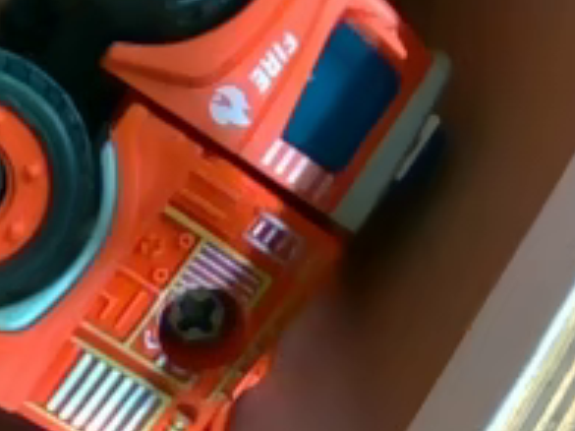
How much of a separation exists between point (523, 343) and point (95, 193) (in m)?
0.05

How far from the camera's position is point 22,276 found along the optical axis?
11.9 cm

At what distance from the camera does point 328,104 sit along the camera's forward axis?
133 millimetres

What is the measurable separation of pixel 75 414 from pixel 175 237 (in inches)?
1.16

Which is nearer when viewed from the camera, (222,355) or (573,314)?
(573,314)

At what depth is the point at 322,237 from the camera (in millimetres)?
138

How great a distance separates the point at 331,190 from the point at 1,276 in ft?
0.15

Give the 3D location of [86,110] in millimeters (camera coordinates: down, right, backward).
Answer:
(-13, -26, -120)

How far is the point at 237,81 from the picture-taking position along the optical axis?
12.3 centimetres

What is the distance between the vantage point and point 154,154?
123mm

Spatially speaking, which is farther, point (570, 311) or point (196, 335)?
point (196, 335)

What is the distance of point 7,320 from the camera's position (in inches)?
4.87

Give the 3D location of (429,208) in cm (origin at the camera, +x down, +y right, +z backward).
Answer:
(-0.1, 1.9, -13.9)

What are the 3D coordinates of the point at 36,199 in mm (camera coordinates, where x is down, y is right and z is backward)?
(-2, -31, -115)

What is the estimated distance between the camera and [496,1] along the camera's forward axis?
0.16 meters

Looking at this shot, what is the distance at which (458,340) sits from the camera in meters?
0.12

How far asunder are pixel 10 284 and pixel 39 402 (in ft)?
0.07

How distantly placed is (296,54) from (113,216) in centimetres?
3.2

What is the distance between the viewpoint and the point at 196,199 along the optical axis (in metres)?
0.13

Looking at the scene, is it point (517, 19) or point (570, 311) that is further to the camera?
point (517, 19)
